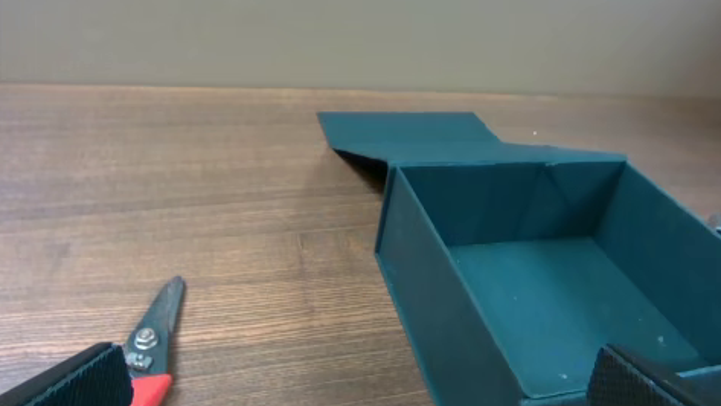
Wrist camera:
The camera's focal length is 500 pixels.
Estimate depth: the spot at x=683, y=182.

From the lens, the spot at x=683, y=182 is about 21.1 inches away.

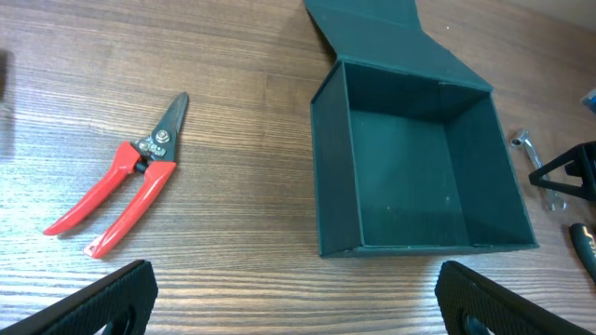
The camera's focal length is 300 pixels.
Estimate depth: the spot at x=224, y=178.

From the lens, the spot at x=224, y=178 is about 11.7 inches away.

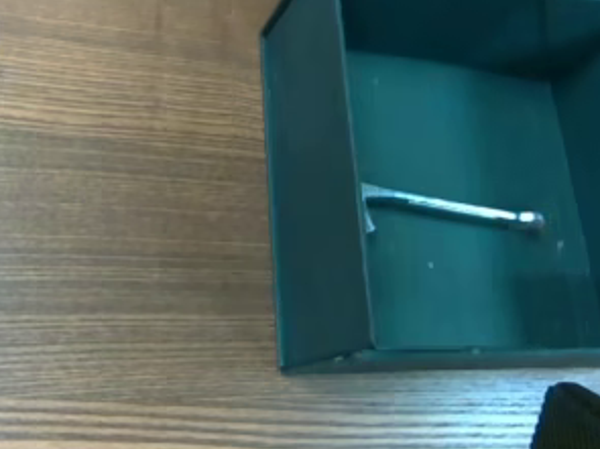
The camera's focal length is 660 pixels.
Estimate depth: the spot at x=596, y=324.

From the lens, the spot at x=596, y=324 is about 15.2 inches away.

